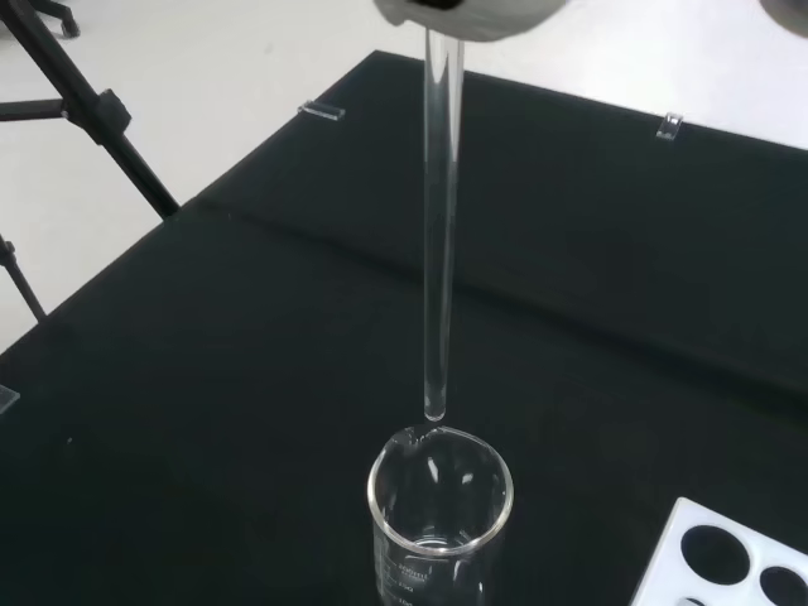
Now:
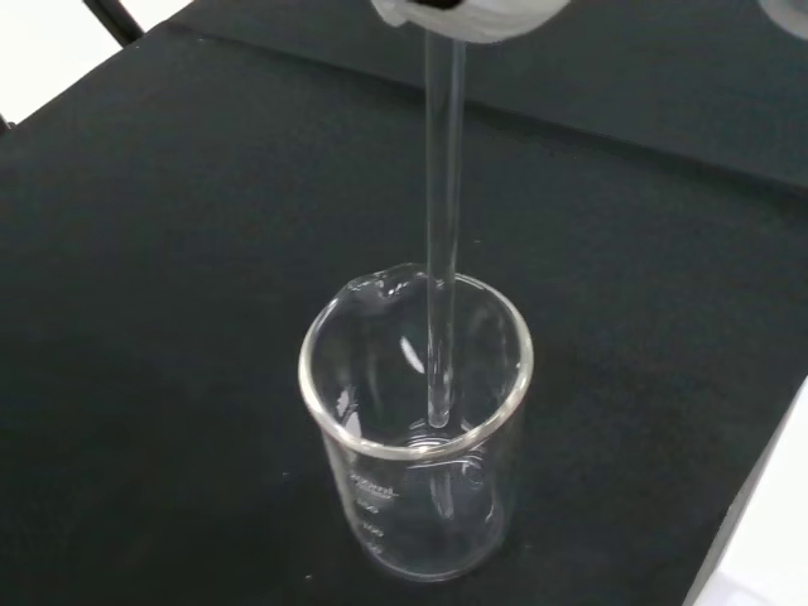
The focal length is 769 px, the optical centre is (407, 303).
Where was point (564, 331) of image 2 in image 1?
[522, 459]
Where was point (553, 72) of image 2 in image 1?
[504, 255]
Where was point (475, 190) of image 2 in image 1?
[452, 348]
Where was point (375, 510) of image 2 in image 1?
[411, 589]
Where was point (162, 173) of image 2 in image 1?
[212, 330]
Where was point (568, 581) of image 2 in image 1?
out of view
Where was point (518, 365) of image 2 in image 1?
[504, 493]
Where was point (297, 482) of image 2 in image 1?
[339, 573]
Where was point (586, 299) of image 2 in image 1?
[536, 435]
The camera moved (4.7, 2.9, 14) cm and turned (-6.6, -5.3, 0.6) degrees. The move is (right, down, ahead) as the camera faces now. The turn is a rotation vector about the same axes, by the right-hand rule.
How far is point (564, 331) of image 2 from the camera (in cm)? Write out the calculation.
Same point in image 1: (522, 459)
Lens distortion: small
With the camera's turn undone = (522, 459) rotated by (6.6, 5.3, -0.6) degrees = (595, 369)
Shift in y = 369 - 331 = 38 px
Pixels from centre = 369 - 303 = 66 px
Depth = (focal length * move down - pixels from centre * move ahead) / shift = (769 * 2.9 - 66 * 14) / 38 = (2230.1 - 924) / 38 = 1306.1 / 38 = 34.4 cm
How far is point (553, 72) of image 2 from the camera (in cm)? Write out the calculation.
Same point in image 1: (504, 255)
Lens distortion: small
With the camera's turn undone = (504, 255) rotated by (6.6, 5.3, -0.6) degrees = (578, 162)
Shift in y = 162 - 72 = 90 px
Pixels from centre = 162 - 303 = -141 px
Depth = (focal length * move down - pixels from centre * move ahead) / shift = (769 * 2.9 - (-141) * 14) / 90 = (2230.1 - (-1974)) / 90 = 4204.1 / 90 = 46.7 cm
